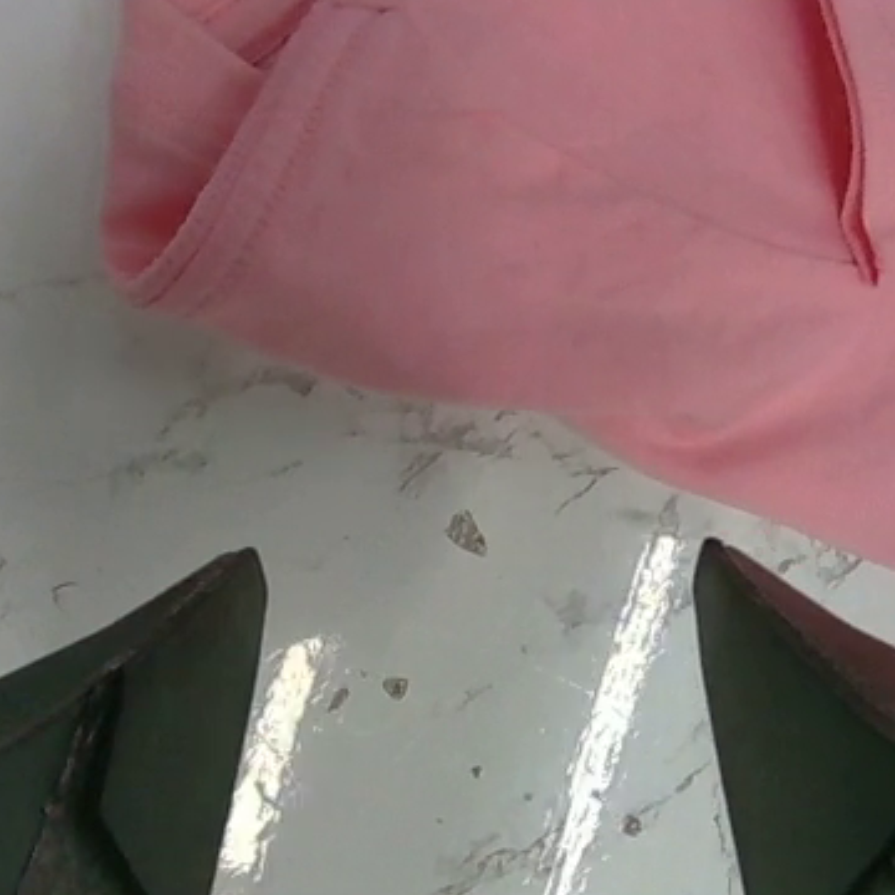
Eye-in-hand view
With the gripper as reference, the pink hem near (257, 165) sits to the left.
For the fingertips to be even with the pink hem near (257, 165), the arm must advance 6.7 centimeters.
